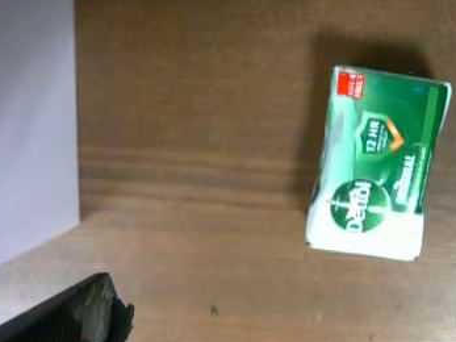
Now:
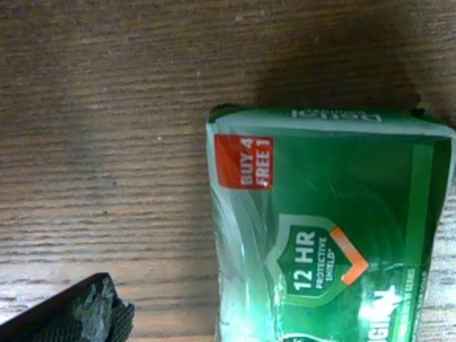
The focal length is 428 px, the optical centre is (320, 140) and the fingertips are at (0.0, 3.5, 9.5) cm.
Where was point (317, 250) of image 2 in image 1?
[379, 131]
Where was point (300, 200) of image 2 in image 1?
[374, 105]
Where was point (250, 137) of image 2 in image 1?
[354, 74]
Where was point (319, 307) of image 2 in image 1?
[377, 162]
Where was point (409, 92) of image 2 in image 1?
[429, 75]
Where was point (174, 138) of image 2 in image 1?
[302, 87]
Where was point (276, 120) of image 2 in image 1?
[366, 69]
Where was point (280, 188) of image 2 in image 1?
[365, 99]
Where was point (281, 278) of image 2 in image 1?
[360, 144]
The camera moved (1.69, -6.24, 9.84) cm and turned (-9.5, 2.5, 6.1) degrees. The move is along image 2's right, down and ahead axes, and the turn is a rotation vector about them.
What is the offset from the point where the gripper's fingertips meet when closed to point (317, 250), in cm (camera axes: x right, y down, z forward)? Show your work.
Match in image 1: (379, 131)
Lens distortion: small
With the camera's turn undone = (379, 131) rotated by (9.5, -2.5, -6.1) degrees = (356, 54)
Shift in y = 54 - 250 = -196 px
Pixels from centre = 54 - 140 = -86 px
Depth = (focal length · move down - pixels from centre · move ahead) / shift = (428 · (-6.24) - (-86) · 9.84) / (-196) = (-2670.72 - (-846.24)) / (-196) = -1824.48 / (-196) = 9.3 cm
Right of the camera = (x - centre x) · depth / focal length = (317 - 320) · 9.3 / 428 = -0.1 cm
Down from the camera = (y - centre y) · depth / focal length = (250 - 140) · 9.3 / 428 = 2.4 cm
From the fingertips = (right, down, depth) - fingertips = (-0.1, 2.4, 9.3) - (0.0, 3.5, 9.5) = (-0.1, -1.1, -0.2) cm
Between the fingers? maybe
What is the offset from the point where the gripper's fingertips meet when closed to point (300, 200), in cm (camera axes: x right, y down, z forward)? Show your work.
Match in image 1: (374, 105)
Lens distortion: small
With the camera's turn undone = (374, 105) rotated by (9.5, -2.5, -6.1) degrees = (348, 28)
Shift in y = 28 - 200 = -172 px
Pixels from centre = 28 - 140 = -112 px
Depth = (focal length · move down - pixels from centre · move ahead) / shift = (428 · (-6.24) - (-112) · 9.84) / (-172) = (-2670.72 - (-1102.08)) / (-172) = -1568.64 / (-172) = 9.1 cm
Right of the camera = (x - centre x) · depth / focal length = (300 - 320) · 9.1 / 428 = -0.4 cm
Down from the camera = (y - centre y) · depth / focal length = (200 - 140) · 9.1 / 428 = 1.3 cm
From the fingertips = (right, down, depth) - fingertips = (-0.4, 1.3, 9.1) - (0.0, 3.5, 9.5) = (-0.4, -2.2, -0.4) cm
Between the fingers? no
